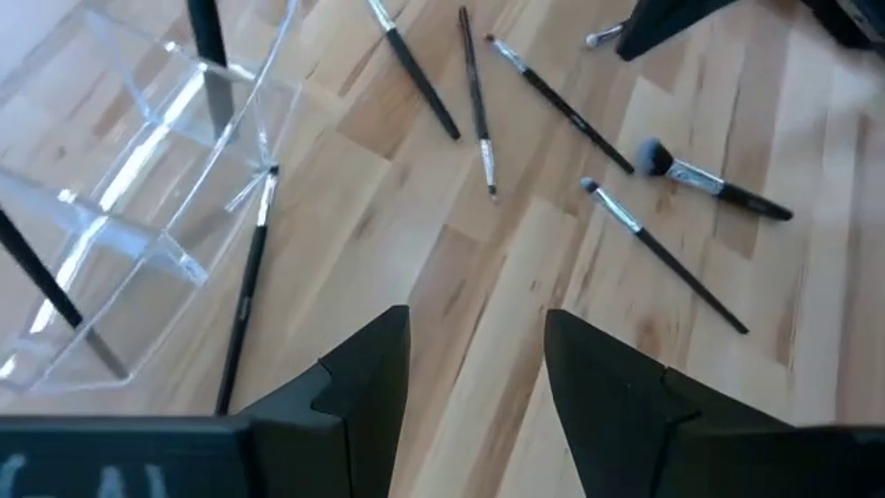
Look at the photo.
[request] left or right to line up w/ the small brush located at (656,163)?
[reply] right
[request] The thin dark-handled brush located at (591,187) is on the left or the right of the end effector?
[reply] right
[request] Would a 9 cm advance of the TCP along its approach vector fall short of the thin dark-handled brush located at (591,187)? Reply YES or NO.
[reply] YES
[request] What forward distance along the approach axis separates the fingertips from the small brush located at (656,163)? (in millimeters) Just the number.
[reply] 218
